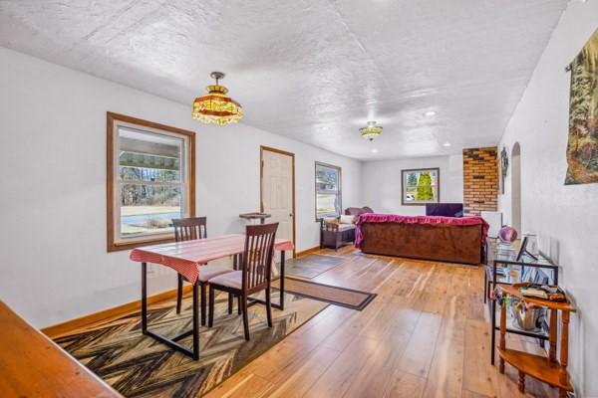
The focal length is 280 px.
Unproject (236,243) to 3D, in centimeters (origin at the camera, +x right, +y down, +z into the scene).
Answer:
(-61, 43, 272)

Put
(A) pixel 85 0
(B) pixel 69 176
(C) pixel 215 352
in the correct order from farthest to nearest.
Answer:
(B) pixel 69 176 > (C) pixel 215 352 > (A) pixel 85 0

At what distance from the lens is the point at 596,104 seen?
1.27 metres

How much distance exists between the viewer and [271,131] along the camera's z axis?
495 cm

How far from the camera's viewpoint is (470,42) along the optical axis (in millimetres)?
2104

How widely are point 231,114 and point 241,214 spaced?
214cm

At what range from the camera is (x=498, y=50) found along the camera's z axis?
222 centimetres

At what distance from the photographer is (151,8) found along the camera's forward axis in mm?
1717

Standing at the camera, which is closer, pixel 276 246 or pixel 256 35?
pixel 256 35

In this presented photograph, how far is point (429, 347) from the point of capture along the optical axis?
221cm

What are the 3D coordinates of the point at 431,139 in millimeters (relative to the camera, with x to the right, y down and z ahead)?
(2675, -1201, 5645)

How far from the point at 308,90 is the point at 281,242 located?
168 cm

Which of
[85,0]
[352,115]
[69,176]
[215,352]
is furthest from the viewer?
[352,115]

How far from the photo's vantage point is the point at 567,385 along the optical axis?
58.5 inches

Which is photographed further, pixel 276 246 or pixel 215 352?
pixel 276 246

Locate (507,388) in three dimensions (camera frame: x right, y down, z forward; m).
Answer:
(1.30, 1.18, 1.73)

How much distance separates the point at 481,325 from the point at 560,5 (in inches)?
98.7

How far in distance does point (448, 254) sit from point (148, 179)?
4848 millimetres

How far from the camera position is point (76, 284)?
2.59 m

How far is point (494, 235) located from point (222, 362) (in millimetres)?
4986

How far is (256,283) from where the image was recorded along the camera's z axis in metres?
2.45

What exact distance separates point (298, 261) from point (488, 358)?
3.44 m

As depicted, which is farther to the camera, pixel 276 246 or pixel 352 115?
pixel 352 115
